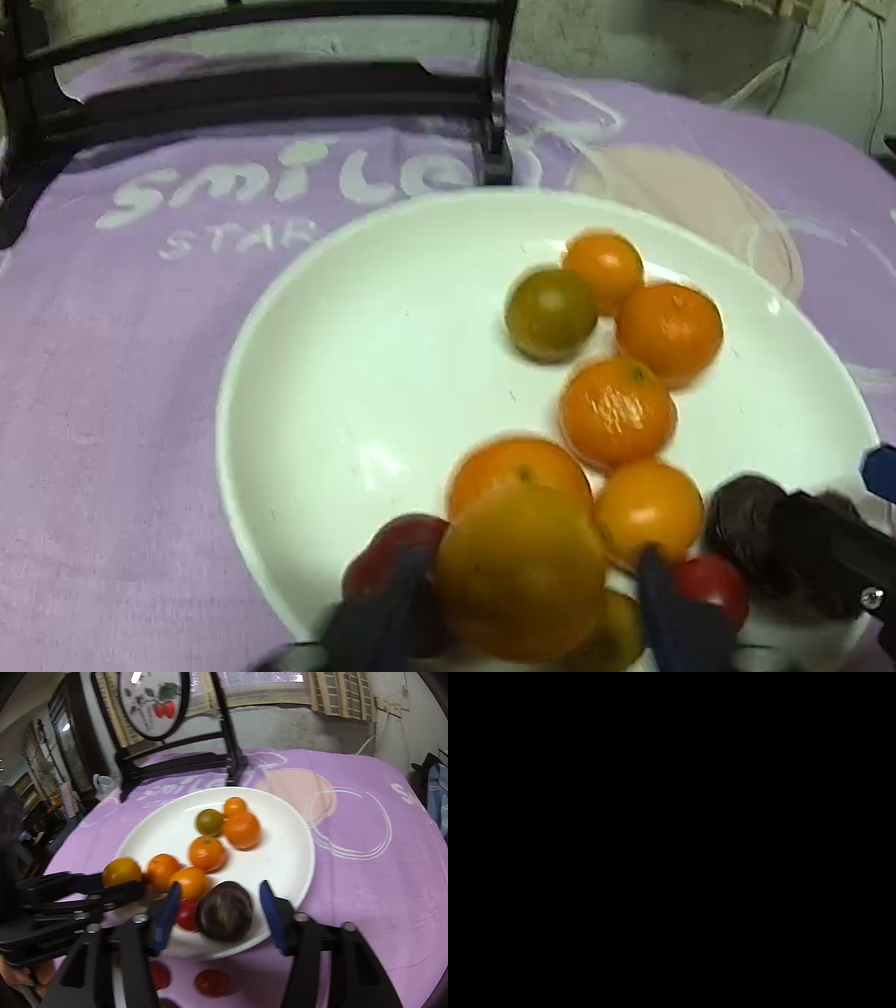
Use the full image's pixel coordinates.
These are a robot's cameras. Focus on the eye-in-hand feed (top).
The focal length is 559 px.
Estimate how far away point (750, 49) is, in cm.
83.8
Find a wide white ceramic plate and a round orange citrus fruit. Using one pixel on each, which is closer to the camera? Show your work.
Wide white ceramic plate: pixel (346, 401), depth ≈ 20.3 cm
Round orange citrus fruit: pixel (523, 573), depth ≈ 9.5 cm
Comparison: 9.5 < 20.3
Closer: round orange citrus fruit
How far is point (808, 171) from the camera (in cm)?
40.5
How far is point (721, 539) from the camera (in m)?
0.17
